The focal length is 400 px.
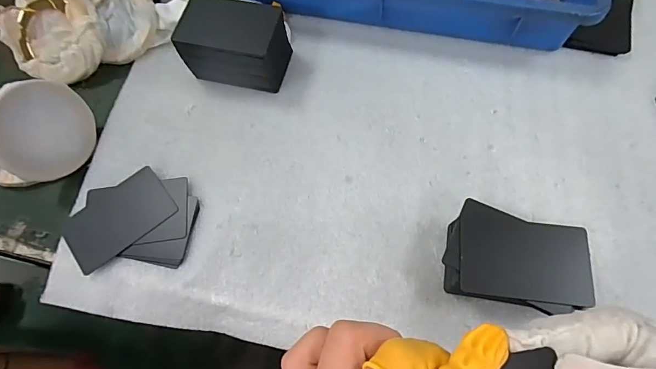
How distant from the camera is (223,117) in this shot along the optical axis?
366 mm

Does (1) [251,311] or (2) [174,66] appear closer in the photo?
(1) [251,311]

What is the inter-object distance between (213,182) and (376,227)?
0.470ft

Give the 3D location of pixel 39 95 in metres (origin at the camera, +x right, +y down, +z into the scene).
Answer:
(-0.224, -0.069, 0.312)

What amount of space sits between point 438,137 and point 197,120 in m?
0.219

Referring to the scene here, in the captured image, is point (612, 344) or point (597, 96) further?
point (597, 96)

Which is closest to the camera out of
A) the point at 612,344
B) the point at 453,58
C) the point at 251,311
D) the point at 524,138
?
the point at 612,344

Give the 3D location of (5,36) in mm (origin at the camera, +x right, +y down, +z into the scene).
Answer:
(-297, -136, 370)

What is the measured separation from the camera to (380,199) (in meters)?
0.328

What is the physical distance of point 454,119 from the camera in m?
0.352

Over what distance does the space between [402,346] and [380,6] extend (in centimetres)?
30.4

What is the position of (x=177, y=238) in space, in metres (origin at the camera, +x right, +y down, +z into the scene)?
(-0.121, 0.043, 0.322)

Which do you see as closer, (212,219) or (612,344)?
(612,344)

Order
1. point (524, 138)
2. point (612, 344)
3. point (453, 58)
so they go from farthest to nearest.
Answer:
point (453, 58) → point (524, 138) → point (612, 344)

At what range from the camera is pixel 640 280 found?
292 mm

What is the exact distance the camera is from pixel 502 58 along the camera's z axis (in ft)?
1.224

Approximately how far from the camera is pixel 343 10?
37.8 centimetres

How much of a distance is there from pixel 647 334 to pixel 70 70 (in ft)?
1.491

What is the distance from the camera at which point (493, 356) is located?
0.153m

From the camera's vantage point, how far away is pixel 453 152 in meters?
0.341

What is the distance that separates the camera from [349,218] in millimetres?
324

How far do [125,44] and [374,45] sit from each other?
0.240 m

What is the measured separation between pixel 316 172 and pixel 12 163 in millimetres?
230
